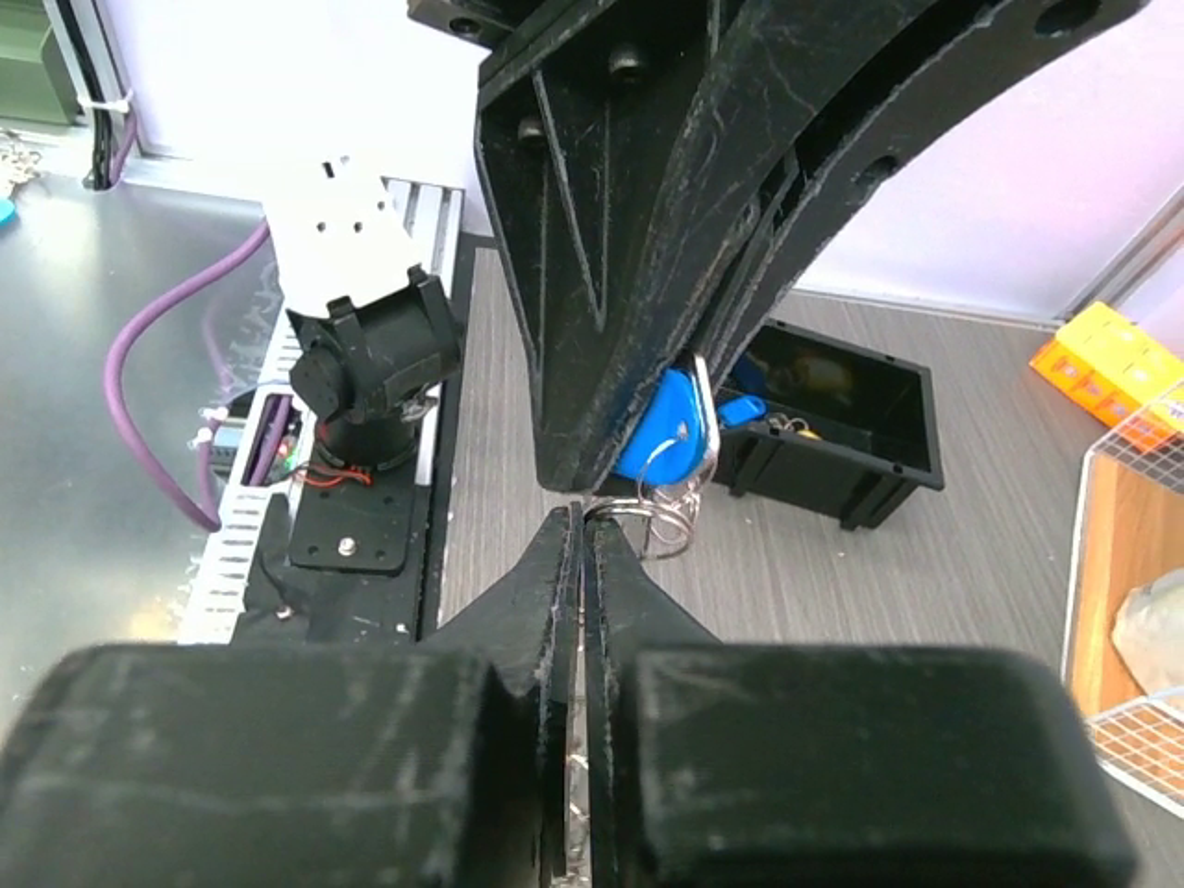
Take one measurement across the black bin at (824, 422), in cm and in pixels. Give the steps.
Actual size ≈ 13.1 cm
Opposite edges: (809, 510), (857, 347)
Size in the image = √((857 - 809)² + (510 - 347)²) = 170 px
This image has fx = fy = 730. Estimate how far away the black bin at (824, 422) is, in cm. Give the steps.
Distance from the camera = focal length × actual size / size in the image = 730 × 13.1 / 170 = 56.3 cm
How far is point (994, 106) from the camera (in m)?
0.646
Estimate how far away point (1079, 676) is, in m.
0.498
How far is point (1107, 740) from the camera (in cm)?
47.1
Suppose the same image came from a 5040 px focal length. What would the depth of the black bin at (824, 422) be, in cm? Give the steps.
Distance from the camera = focal length × actual size / size in the image = 5040 × 13.1 / 170 = 388.4 cm
